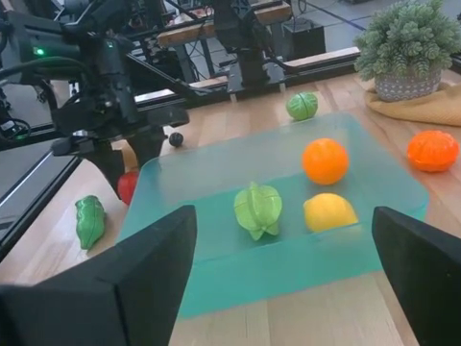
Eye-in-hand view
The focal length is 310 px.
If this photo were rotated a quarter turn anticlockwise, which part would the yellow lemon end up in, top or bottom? top
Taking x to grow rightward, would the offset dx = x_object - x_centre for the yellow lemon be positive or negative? positive
